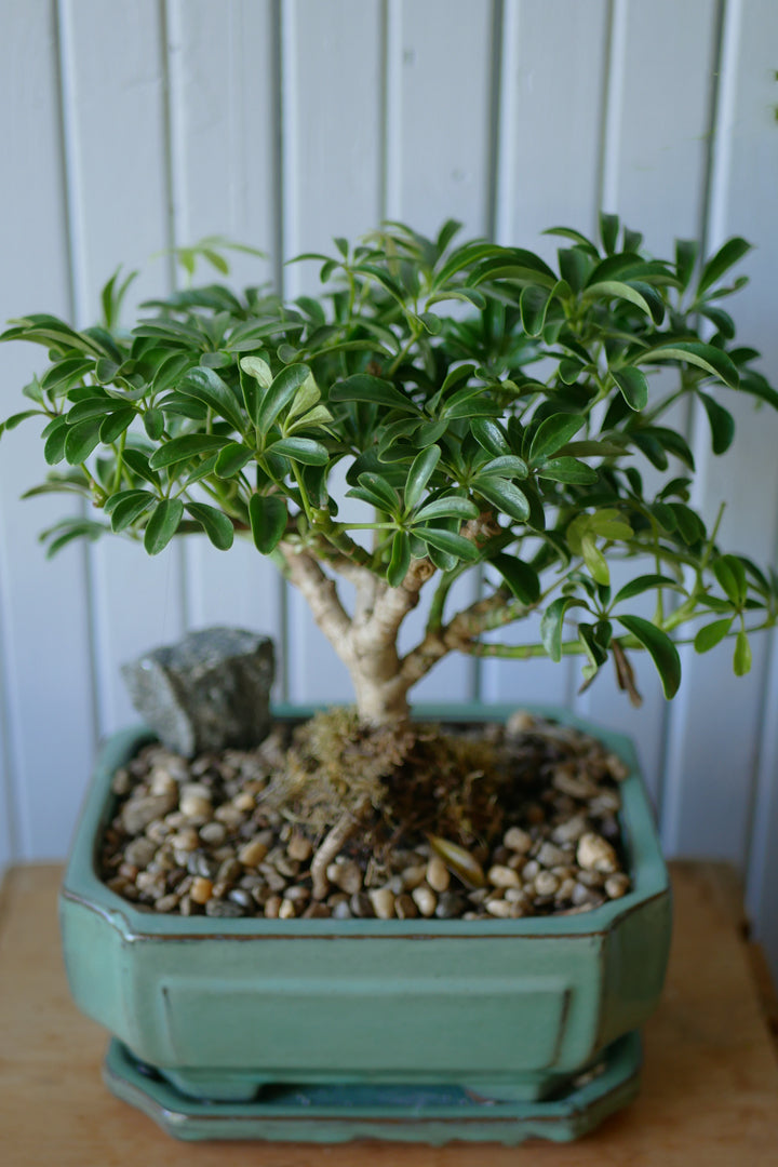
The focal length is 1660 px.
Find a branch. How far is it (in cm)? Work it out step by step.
Pixel: (319, 597)
Endpoints: (284, 541), (347, 655)
Span in the image = sqrt((347 - 284)^2 + (655 - 541)^2) = 130 px
Physical span ≈ 4.8 cm
Depth = focal length * physical span / span in the image = 1660 * 4.8 / 130 = 61.3 cm
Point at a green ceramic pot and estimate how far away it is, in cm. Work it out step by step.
Pixel: (369, 977)
Endpoints: (70, 977), (662, 973)
Span in the image = sqrt((662 - 70)^2 + (977 - 973)^2) = 592 px
Physical span ≈ 20.3 cm
Depth = focal length * physical span / span in the image = 1660 * 20.3 / 592 = 56.9 cm
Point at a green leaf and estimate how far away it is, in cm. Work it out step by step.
Pixel: (695, 359)
Endpoints: (641, 352), (736, 369)
Span in the image = sqrt((736 - 641)^2 + (369 - 352)^2) = 97 px
Physical span ≈ 3.1 cm
Depth = focal length * physical span / span in the image = 1660 * 3.1 / 97 = 53.1 cm
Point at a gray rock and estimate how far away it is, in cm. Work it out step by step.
Pixel: (205, 689)
Endpoints: (132, 700), (272, 681)
Span in the image = sqrt((272 - 132)^2 + (700 - 681)^2) = 141 px
Physical span ≈ 5.7 cm
Depth = focal length * physical span / span in the image = 1660 * 5.7 / 141 = 67.1 cm
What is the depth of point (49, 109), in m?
0.713
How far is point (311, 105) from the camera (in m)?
0.710
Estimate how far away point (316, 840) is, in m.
0.615
